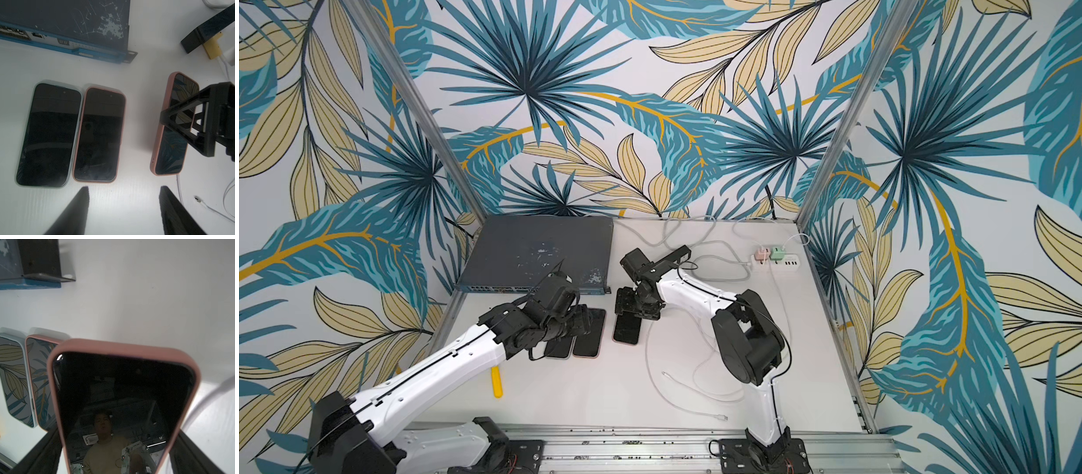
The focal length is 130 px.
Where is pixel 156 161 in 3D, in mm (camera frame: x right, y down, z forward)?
(57, 60, 189)

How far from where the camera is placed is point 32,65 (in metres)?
0.220

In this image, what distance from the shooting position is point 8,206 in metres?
0.198

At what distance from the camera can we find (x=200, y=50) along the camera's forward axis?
30.3cm

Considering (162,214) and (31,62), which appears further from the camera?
(31,62)

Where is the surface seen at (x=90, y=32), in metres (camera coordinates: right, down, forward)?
(-0.041, -0.119, 0.200)

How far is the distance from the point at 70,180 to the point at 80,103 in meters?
0.119

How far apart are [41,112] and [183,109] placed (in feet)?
0.683

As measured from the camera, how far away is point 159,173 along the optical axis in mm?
191

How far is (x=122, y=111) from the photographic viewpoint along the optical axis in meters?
0.241

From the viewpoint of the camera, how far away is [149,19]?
0.277 m

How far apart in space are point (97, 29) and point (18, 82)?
0.476 ft

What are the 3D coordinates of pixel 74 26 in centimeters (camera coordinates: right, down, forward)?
(-6.2, -12.5, 19.5)

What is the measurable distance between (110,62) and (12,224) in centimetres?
28.3

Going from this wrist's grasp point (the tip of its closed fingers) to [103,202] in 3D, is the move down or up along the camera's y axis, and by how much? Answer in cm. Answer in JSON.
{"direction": "down", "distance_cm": 8.8}

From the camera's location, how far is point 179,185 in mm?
264

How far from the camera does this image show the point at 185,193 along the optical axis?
10.48 inches

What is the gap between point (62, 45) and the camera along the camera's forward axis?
0.712ft

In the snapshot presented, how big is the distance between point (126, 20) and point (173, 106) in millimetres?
152

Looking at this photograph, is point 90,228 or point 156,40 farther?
point 156,40

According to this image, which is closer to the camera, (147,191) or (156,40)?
(147,191)

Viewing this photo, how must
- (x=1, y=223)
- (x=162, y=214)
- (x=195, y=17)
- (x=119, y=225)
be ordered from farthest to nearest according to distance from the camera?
(x=195, y=17) > (x=119, y=225) > (x=1, y=223) > (x=162, y=214)

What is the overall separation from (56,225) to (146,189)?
0.218m

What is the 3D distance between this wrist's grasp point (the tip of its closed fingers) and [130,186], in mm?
163

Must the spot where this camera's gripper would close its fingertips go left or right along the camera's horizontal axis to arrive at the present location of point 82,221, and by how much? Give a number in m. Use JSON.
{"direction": "left", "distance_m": 0.026}

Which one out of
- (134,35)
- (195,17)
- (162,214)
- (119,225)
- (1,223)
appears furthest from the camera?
(195,17)

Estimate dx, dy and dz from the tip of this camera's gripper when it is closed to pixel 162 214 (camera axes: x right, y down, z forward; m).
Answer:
(0.026, 0.011, -0.008)
